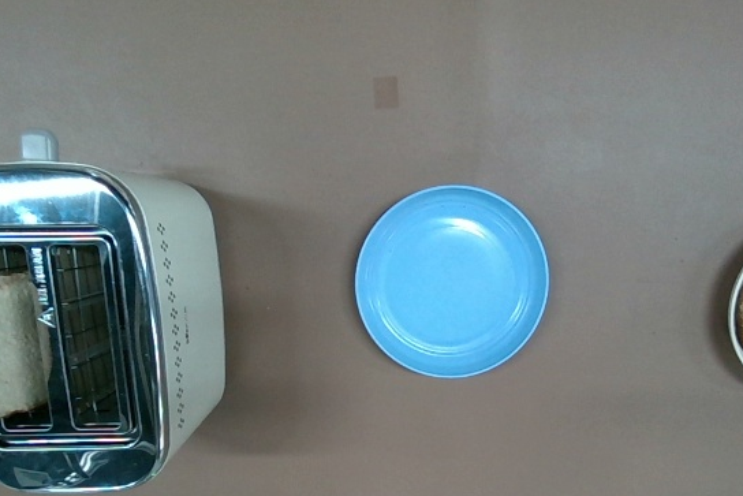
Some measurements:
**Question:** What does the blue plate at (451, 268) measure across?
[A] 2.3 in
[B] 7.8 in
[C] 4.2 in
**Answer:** [B]

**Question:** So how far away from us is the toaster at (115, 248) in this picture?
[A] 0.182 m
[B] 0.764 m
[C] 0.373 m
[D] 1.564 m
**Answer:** [C]

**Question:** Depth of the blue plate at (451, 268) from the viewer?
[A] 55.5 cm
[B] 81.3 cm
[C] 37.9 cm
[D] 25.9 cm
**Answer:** [A]

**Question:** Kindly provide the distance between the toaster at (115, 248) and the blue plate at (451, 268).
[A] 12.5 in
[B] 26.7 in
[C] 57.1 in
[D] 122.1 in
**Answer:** [A]

